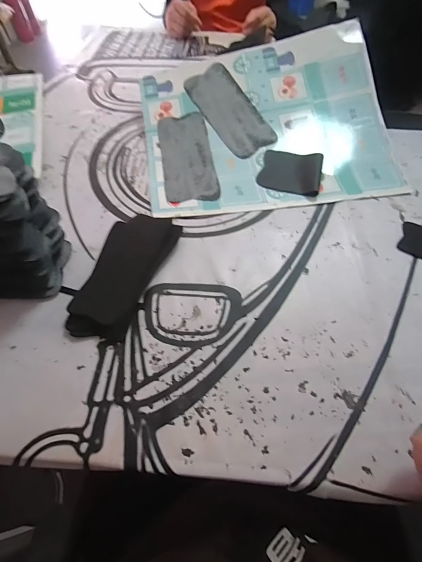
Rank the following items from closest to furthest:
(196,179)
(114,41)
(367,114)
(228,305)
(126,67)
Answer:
(228,305), (196,179), (367,114), (126,67), (114,41)

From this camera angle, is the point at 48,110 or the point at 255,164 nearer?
the point at 255,164

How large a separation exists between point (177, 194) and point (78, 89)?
1.504ft

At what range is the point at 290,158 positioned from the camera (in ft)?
1.83

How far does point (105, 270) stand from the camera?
1.332 ft

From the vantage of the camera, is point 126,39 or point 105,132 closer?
point 105,132

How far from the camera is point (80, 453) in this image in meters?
0.29

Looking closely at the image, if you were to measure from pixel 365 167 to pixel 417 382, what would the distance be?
414 mm

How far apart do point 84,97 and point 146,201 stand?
399 mm

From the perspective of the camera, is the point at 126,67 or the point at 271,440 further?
the point at 126,67

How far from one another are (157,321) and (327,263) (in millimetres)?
270

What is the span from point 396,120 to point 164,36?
0.76 m

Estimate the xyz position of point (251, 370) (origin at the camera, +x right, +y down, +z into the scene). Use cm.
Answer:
(4.9, 10.9, 34.7)

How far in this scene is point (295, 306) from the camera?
0.40 m

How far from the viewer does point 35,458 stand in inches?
11.54

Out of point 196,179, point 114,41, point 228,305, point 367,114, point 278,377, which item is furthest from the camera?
point 114,41

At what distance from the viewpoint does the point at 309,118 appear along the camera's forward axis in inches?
23.32

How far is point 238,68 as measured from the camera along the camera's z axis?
0.62 m

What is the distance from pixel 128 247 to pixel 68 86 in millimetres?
565

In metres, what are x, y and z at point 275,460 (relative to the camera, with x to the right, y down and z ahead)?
(0.067, 0.186, 0.294)

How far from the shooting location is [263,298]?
1.323 ft

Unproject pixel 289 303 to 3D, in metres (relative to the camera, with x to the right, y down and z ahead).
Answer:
(0.111, 0.032, 0.402)

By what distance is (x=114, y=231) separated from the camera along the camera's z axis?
1.503 feet
